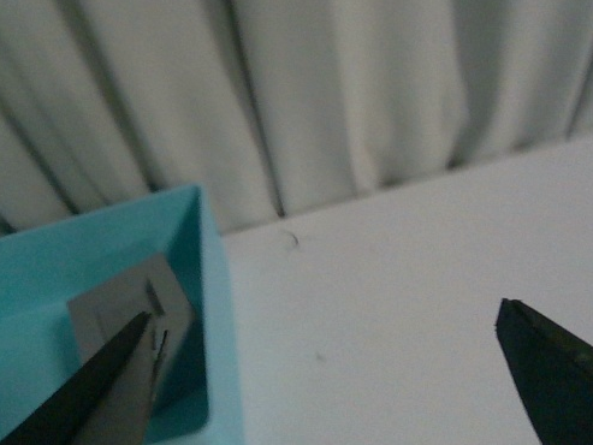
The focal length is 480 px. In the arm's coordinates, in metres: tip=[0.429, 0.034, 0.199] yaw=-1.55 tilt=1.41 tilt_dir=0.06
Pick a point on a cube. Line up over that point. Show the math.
Cube: pixel (118, 307)
Going straight down, the gripper lands: below the picture
Gap right in the picture ≈ -0.179 m
Gap up in the picture ≈ 0.183 m
Picture right, in the arm's axes = (cos(yaw), sin(yaw)) = (cos(-1.55), sin(-1.55)) = (0.021, -1.000)
Picture up, in the arm's axes = (-sin(yaw), cos(yaw)) = (1.000, 0.021)
Move = gap right × picture right + gap up × picture up = -0.179 × (0.021, -1.000) + 0.183 × (1.000, 0.021) = (0.179, 0.183) m
Target = tip + move = (0.429, 0.034) + (0.179, 0.183) = (0.608, 0.217) m
Length of the move = √(0.179² + 0.183²) = 0.256 m
Lined up before moving (within 0.02 m)? 0.256 ≥ 0.02, so no
